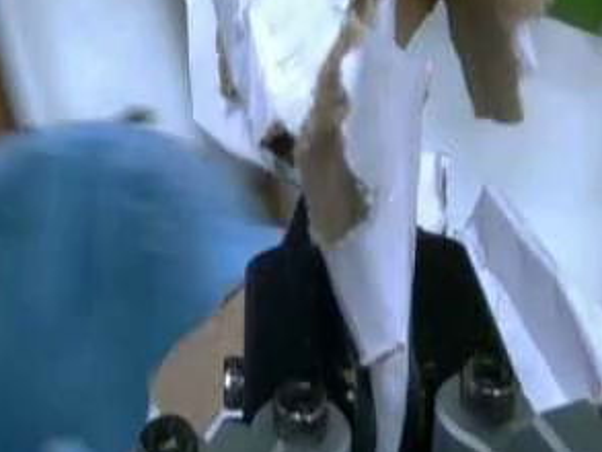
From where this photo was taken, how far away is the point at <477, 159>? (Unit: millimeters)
498 mm

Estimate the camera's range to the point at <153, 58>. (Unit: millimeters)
725 mm

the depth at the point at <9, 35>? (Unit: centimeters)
71.2 cm

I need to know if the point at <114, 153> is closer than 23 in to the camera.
Yes

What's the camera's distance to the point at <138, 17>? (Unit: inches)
27.8 in

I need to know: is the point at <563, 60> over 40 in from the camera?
No

